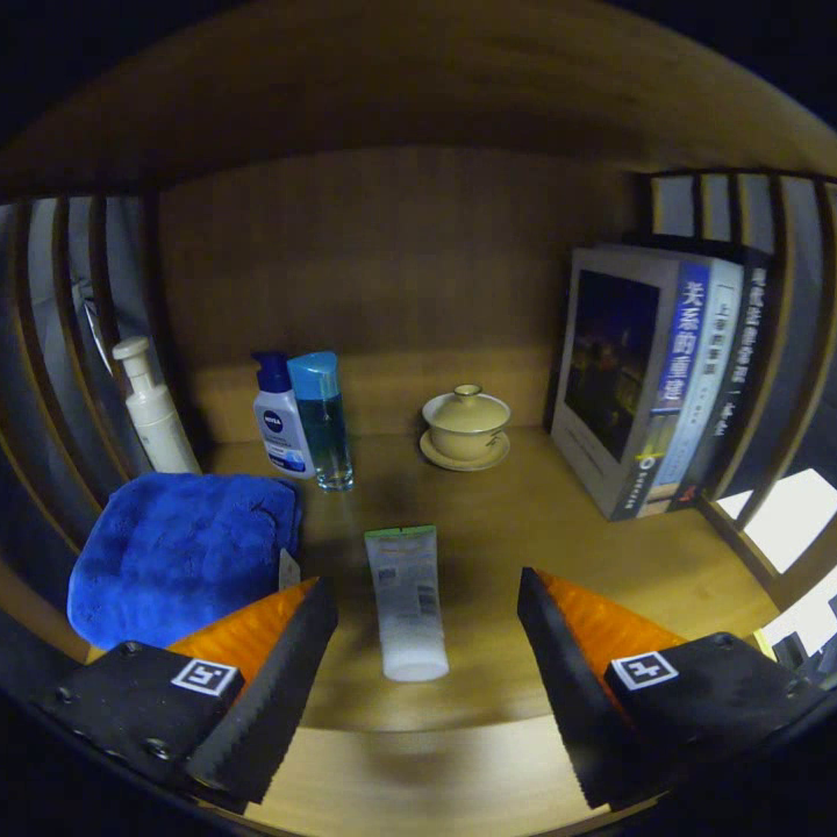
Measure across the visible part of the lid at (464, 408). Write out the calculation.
Actual span ≈ 7.9 cm
Endpoints: (426, 408), (508, 408)
Apparent span = 508 - 426 = 82 px
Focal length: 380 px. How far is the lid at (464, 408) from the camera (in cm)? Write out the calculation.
Distance = focal length · actual span / apparent span = 380 · 7.9 / 82 = 36.6 cm
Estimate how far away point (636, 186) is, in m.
0.301
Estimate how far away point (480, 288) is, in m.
0.363
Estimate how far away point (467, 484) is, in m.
0.348
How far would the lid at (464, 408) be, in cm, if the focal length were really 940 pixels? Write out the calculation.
Distance = focal length · actual span / apparent span = 940 · 7.9 / 82 = 90.6 cm
